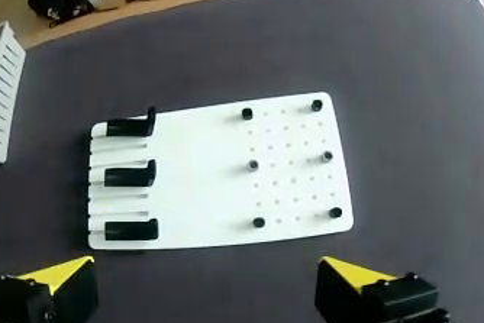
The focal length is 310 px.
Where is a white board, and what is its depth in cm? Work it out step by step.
Pixel: (206, 196)
Edge pixels: (206, 107), (222, 245)
Size in pixels = √((222 − 206)² + (245 − 107)²) = 139 px
Real size ≈ 15.7 cm
Depth = focal length × real size / size in pixels = 310 × 15.7 / 139 = 35.0 cm
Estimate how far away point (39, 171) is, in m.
0.381
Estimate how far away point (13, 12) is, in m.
1.702
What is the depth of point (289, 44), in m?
0.372
